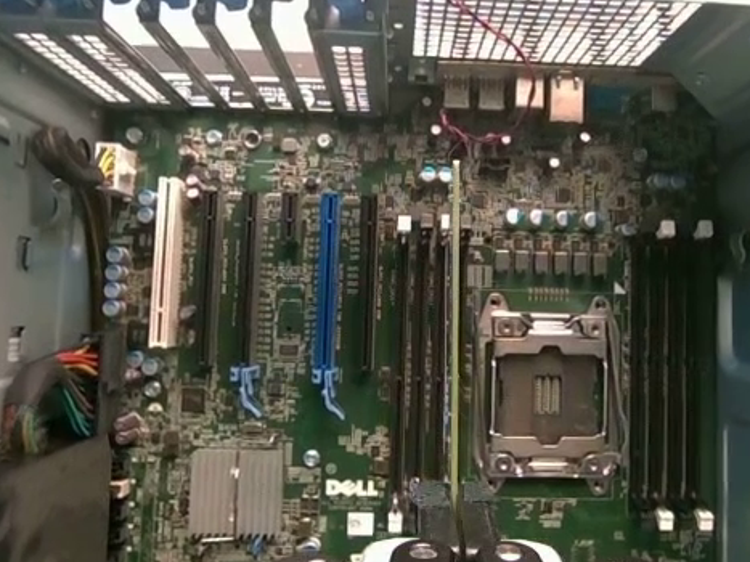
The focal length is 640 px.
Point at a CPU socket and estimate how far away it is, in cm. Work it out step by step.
Position in the image: (546, 387)
Opposite edges: (546, 478), (550, 314)
Size in the image = √((550 - 546)² + (478 - 314)²) = 164 px
True size ≈ 8.4 cm
Depth = focal length · true size / size in the image = 640 · 8.4 / 164 = 32.8 cm
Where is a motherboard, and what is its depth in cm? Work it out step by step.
Position in the image: (347, 342)
Opposite edges: (128, 369), (712, 345)
Size in the image = √((712 - 128)² + (369 - 345)²) = 584 px
True size ≈ 30.6 cm
Depth = focal length · true size / size in the image = 640 · 30.6 / 584 = 33.5 cm
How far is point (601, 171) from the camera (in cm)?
34.4
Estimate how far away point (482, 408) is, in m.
0.328
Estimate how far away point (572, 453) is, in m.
0.327
